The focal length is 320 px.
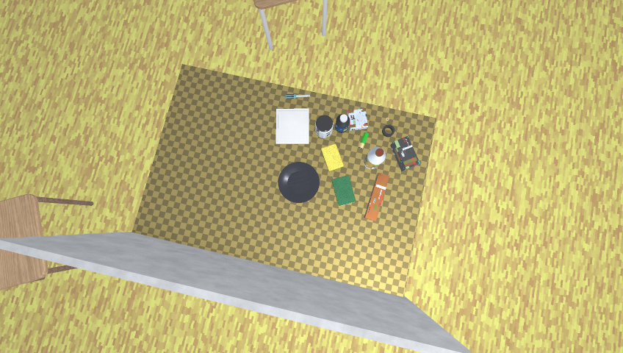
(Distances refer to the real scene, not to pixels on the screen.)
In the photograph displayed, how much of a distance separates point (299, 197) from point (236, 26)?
1543mm

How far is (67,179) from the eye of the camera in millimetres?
2130

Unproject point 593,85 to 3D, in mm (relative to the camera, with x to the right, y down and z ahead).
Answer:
(1903, -613, 2172)

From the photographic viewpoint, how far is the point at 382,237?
133.7 centimetres

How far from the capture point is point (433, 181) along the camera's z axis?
2096mm

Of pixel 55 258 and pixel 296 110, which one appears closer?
pixel 55 258

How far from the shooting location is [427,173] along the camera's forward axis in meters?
2.10

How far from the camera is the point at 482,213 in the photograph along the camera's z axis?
2063mm

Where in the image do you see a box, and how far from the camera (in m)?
(376, 196), 1.323 m

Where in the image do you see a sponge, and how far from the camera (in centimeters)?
(343, 190), 133.0 centimeters

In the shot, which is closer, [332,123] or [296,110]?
[332,123]

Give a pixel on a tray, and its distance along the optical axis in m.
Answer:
[292, 126], 1.404 m

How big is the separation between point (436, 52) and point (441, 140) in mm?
619

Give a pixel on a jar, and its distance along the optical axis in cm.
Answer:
(324, 126), 130.0 cm

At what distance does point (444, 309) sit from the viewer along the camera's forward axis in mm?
1985

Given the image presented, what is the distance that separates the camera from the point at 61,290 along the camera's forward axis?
2.03 meters

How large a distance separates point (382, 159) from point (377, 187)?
0.477ft

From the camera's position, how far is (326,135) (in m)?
1.36

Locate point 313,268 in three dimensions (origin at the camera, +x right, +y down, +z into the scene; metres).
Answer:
(0.008, 0.376, 1.323)

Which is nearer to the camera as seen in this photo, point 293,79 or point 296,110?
point 296,110

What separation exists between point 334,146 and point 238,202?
472 mm
